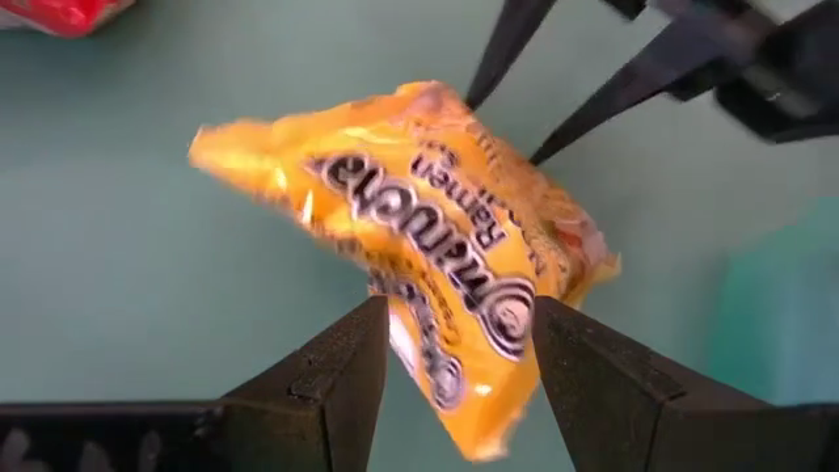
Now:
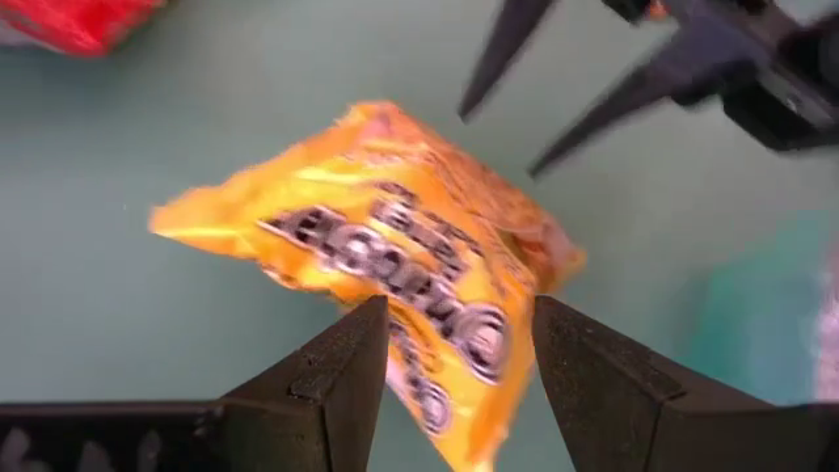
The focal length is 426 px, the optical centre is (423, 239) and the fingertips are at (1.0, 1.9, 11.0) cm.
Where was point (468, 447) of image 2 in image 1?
[479, 427]
